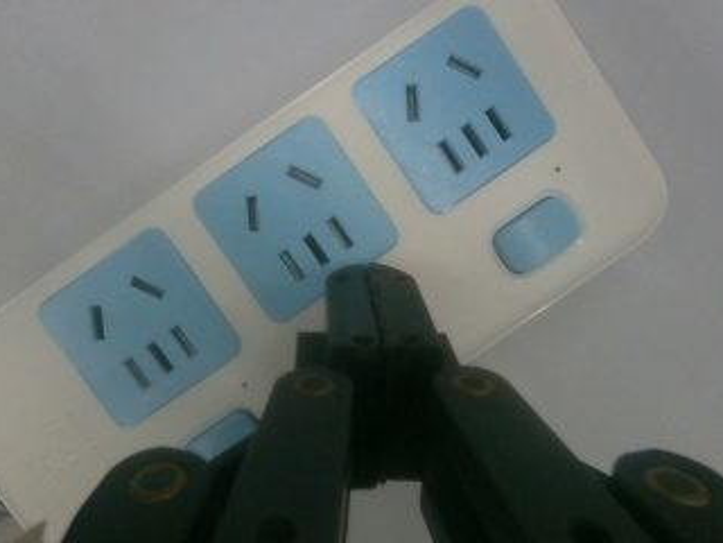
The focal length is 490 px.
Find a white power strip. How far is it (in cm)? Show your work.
Position in the image: (457, 166)
Edge pixels: (1, 494), (601, 78)
Apparent span = √((601 − 1)² + (494 − 78)²) = 730 px
Physical span ≈ 16.3 cm
Distance from the camera = focal length × physical span ÷ apparent span = 490 × 16.3 ÷ 730 = 10.9 cm
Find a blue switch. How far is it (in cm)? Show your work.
Position in the image: (541, 231)
Edge pixels: (501, 259), (573, 212)
Apparent span = √((573 − 501)² + (259 − 212)²) = 86 px
Physical span ≈ 1.9 cm
Distance from the camera = focal length × physical span ÷ apparent span = 490 × 1.9 ÷ 86 = 10.8 cm
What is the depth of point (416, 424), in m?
0.077
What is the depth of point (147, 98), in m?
0.134
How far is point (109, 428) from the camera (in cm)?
11.0
